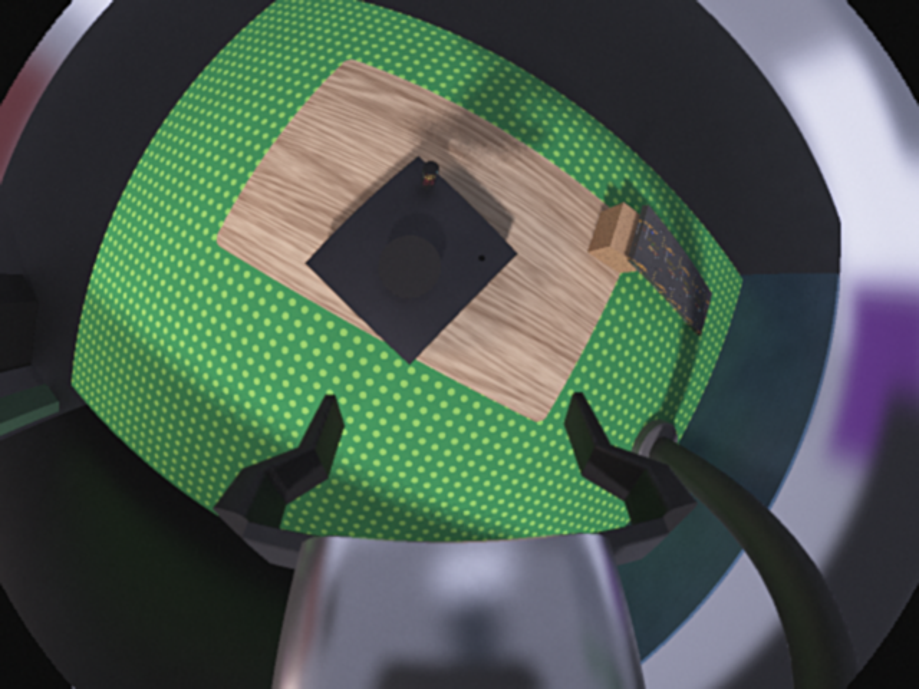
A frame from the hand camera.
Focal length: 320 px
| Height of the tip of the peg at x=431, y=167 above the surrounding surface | 3.6 centimetres |
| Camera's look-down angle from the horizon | 78 deg |
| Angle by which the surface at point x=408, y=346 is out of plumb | 90 deg |
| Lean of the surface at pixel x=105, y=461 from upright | 0 deg |
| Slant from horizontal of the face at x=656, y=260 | 15 deg |
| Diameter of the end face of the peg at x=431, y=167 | 1.4 centimetres |
